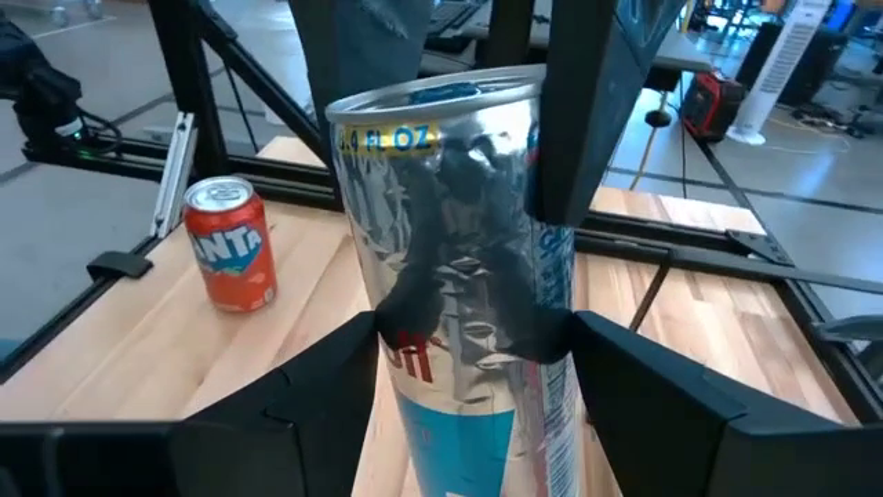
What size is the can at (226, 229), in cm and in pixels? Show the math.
Physical size ≈ 12.7 cm
Edges: (217, 177), (241, 310)
Apparent size = √((241 − 217)² + (310 − 177)²) = 135 px
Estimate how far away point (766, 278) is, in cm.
54.2
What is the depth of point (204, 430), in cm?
4.0
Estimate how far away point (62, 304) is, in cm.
43.4
